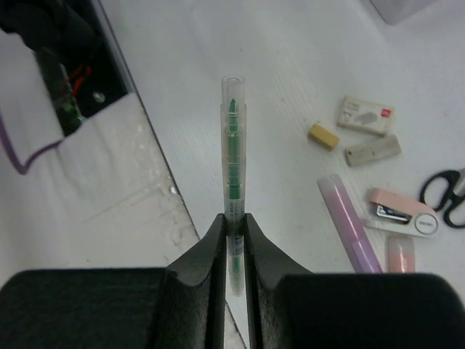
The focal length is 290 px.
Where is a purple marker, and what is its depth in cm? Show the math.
Pixel: (349, 223)
Edge pixels: (337, 231), (360, 221)
Apparent size = sqrt((360 - 337)**2 + (231 - 221)**2) = 25 px
Physical size ~ 2.7 cm
Depth = focal length * physical size / apparent size = 290 * 2.7 / 25 = 31.3 cm
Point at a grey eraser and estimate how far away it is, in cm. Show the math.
Pixel: (373, 150)
Edge pixels: (346, 158), (399, 143)
Apparent size = sqrt((399 - 346)**2 + (158 - 143)**2) = 55 px
Physical size ~ 5.7 cm
Depth = focal length * physical size / apparent size = 290 * 5.7 / 55 = 30.1 cm
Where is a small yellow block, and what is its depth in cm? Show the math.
Pixel: (323, 135)
Edge pixels: (310, 128), (336, 145)
Apparent size = sqrt((336 - 310)**2 + (145 - 128)**2) = 31 px
Physical size ~ 3.3 cm
Depth = focal length * physical size / apparent size = 290 * 3.3 / 31 = 30.9 cm
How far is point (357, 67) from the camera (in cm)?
33.0
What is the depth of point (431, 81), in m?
0.31
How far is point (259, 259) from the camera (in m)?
0.09
